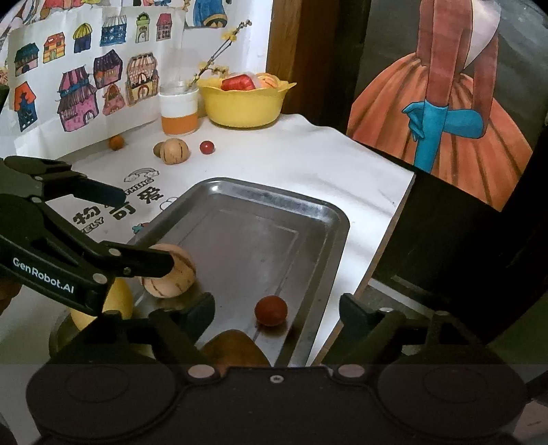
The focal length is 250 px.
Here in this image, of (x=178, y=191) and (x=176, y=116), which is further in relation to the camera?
(x=176, y=116)

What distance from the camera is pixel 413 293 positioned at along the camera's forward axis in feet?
3.128

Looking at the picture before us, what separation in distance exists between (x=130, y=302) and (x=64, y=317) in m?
0.080

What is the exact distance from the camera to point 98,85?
30.0 cm

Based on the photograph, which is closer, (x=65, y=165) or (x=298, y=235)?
(x=65, y=165)

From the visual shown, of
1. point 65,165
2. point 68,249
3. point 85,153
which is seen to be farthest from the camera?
point 85,153

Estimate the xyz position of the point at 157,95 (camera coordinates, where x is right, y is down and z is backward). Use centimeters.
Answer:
(-24.6, -29.0, -42.6)

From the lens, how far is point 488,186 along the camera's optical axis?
22.68 inches

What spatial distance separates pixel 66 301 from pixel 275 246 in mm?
206

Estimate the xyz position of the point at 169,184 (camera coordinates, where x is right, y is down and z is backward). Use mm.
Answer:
(-154, -74, -339)

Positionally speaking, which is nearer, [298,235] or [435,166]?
[298,235]

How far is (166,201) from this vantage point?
31.1 cm

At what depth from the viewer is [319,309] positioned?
0.640 feet

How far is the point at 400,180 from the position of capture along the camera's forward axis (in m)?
0.426

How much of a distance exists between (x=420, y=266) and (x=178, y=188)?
0.911 metres

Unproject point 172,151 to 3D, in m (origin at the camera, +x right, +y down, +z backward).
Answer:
(-0.163, -0.134, -0.364)

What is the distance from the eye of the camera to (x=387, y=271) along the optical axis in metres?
0.989

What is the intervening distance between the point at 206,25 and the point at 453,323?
643mm

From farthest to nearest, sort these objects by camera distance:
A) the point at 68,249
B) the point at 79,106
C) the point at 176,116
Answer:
the point at 176,116 > the point at 79,106 > the point at 68,249

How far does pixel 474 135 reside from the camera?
0.527 metres

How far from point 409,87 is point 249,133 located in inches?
19.24

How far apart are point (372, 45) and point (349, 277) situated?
0.691m

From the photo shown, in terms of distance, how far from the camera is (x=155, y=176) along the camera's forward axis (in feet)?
1.159
